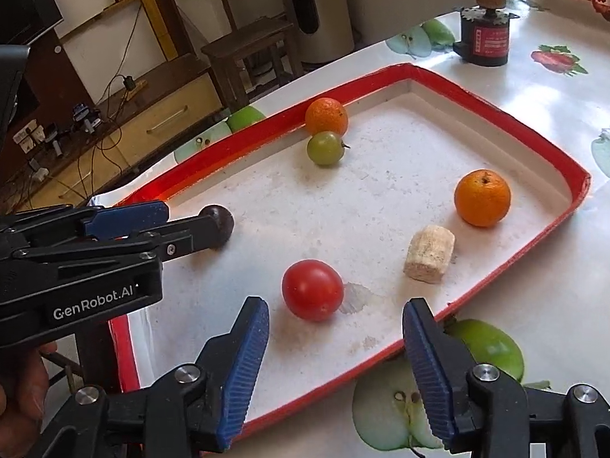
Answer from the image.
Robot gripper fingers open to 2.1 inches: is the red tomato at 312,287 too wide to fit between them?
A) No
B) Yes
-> A
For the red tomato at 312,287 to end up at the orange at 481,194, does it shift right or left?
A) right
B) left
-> A
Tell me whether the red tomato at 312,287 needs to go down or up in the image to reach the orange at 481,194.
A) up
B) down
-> A
